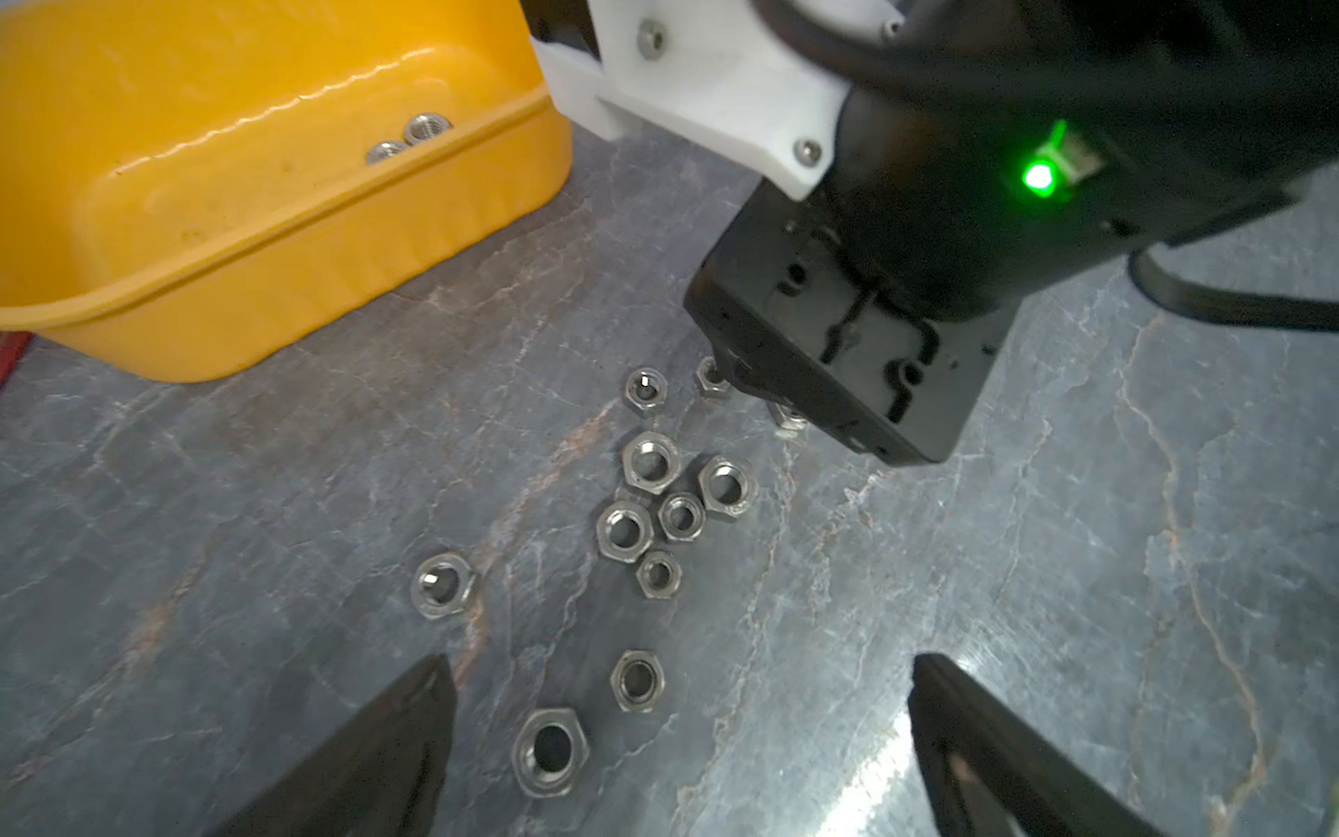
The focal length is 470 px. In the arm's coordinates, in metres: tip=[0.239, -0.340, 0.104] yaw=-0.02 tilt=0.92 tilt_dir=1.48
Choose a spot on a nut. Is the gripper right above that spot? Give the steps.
Nut: pixel (551, 751)
Spot straight below the gripper: (655, 666)
Offset right in the image ≈ -0.035 m
Offset up in the image ≈ -0.026 m
Image right, in the arm's axes = (cos(yaw), sin(yaw)) = (cos(-0.02), sin(-0.02)) = (1.000, -0.020)
Image up, in the arm's axes = (-sin(yaw), cos(yaw)) = (0.020, 1.000)
Move = offset right × image right + offset up × image up = -0.035 × (1.000, -0.020) + (-0.026) × (0.020, 1.000) = (-0.036, -0.025) m
Goal = tip + move = (0.239, -0.340) + (-0.036, -0.025) = (0.203, -0.365) m
Distance to move = √((-0.036)² + (-0.025)²) = 0.044 m
Lined up (within 0.02 m)? 0.044 ≥ 0.02, so no
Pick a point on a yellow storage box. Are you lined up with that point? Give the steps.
Yellow storage box: pixel (202, 222)
Spot straight below the gripper: (655, 666)
Offset right in the image ≈ -0.228 m
Offset up in the image ≈ 0.186 m
Image right, in the arm's axes = (cos(yaw), sin(yaw)) = (cos(-0.02), sin(-0.02)) = (1.000, -0.020)
Image up, in the arm's axes = (-sin(yaw), cos(yaw)) = (0.020, 1.000)
Move = offset right × image right + offset up × image up = -0.228 × (1.000, -0.020) + 0.186 × (0.020, 1.000) = (-0.224, 0.191) m
Goal = tip + move = (0.239, -0.340) + (-0.224, 0.191) = (0.015, -0.149) m
Distance to move = √((-0.224)² + 0.191²) = 0.294 m
Lined up (within 0.02 m)? 0.294 ≥ 0.02, so no
